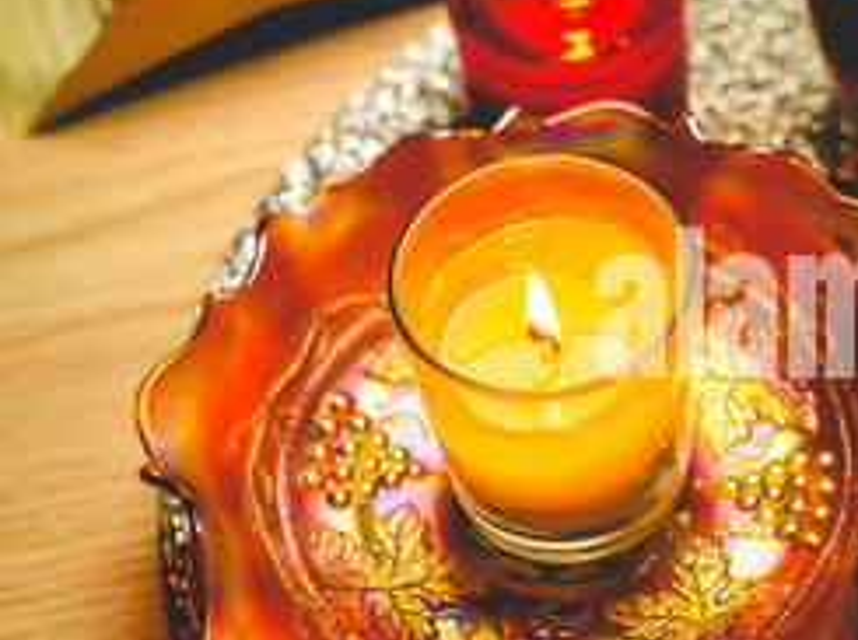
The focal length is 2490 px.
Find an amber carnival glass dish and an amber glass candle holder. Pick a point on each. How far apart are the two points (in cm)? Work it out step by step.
Amber carnival glass dish: at (397, 533), depth ~ 52.5 cm
Amber glass candle holder: at (555, 354), depth ~ 51.2 cm
Offset in the image plane ~ 5.1 cm
Depth offset = 52.5 - 51.2 = 1.3 cm
Distance = sqrt(offset in the image plane**2 + depth offset**2) = sqrt(5.1**2 + 1.3**2) = 5.3 cm
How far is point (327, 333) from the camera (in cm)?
54.6
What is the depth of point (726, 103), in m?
0.613
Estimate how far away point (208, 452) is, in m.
0.511
